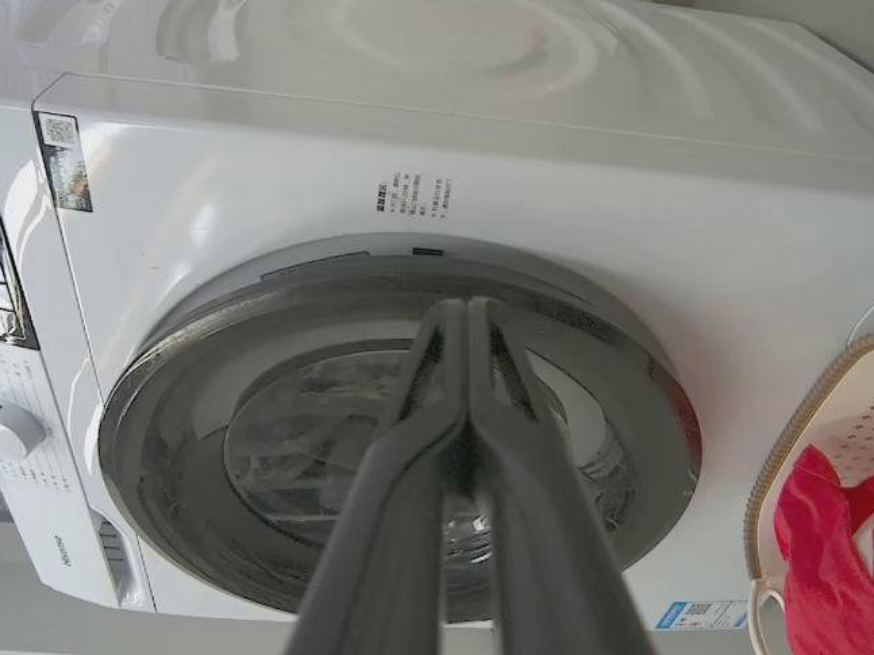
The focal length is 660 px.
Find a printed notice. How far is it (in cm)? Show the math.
Pixel: (414, 195)
Edges: (374, 191), (453, 197)
Span in pixels = √((453 - 374)² + (197 - 191)²) = 79 px
Actual span ≈ 5.2 cm
Distance from the camera = focal length × actual span / span in pixels = 660 × 5.2 / 79 = 43.4 cm
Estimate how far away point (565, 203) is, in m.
0.44
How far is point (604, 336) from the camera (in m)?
0.46
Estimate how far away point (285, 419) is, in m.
0.56
